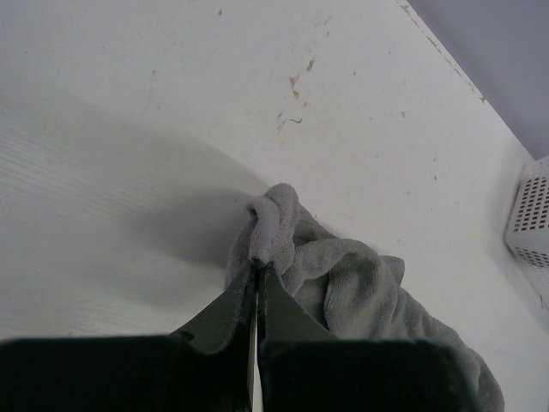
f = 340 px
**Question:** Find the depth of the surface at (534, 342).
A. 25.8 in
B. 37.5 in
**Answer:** A

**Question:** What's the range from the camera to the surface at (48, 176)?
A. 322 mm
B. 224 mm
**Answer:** B

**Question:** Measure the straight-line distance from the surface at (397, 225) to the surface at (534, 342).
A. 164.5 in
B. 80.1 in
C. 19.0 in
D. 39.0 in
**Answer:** C

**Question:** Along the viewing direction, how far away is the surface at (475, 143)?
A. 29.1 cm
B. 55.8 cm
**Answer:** B

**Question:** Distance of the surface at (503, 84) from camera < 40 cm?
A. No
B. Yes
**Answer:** A

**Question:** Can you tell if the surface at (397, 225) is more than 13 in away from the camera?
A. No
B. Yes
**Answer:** B

